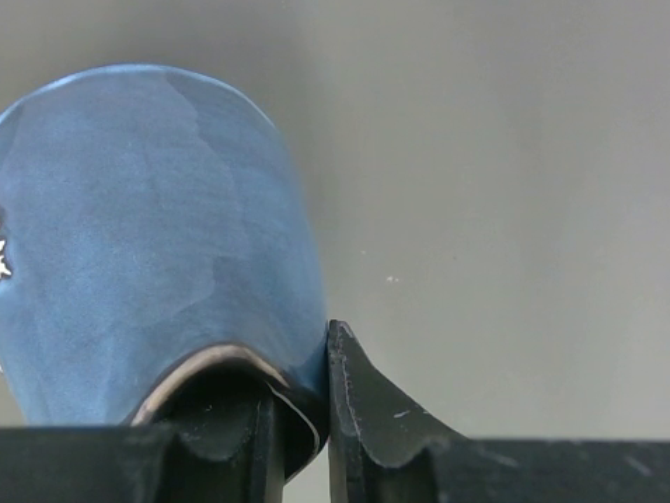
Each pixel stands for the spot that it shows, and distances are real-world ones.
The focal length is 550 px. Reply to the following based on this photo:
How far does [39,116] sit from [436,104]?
140 millimetres

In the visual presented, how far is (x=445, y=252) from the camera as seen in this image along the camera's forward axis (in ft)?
0.717

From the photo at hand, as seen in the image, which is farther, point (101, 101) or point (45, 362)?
point (101, 101)

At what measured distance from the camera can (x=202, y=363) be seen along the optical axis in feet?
0.299

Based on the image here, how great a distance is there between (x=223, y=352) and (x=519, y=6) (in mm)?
181

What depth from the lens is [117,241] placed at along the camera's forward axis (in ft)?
0.332

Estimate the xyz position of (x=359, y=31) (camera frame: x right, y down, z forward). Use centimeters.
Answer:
(0.9, -7.9, 19.8)

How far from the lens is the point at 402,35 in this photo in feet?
0.662

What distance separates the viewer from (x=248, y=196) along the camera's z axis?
0.118 meters

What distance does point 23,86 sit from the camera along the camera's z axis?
7.08 inches

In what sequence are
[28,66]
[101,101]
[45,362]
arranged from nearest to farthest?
[45,362], [101,101], [28,66]

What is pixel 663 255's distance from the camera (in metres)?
0.238

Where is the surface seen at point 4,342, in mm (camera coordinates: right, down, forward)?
(-66, 18, 105)

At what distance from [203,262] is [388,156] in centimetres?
12.1

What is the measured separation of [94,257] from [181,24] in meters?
0.117

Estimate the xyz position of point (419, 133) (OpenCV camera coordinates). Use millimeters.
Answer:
(32, -44, 209)

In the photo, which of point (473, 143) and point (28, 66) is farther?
point (473, 143)

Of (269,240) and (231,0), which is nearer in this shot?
(269,240)

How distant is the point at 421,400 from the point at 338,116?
11.9cm

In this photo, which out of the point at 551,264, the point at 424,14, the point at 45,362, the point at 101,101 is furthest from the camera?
the point at 551,264

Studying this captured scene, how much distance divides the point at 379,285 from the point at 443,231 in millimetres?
33

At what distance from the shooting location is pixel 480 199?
21.8 centimetres

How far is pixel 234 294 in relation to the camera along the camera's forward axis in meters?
0.100
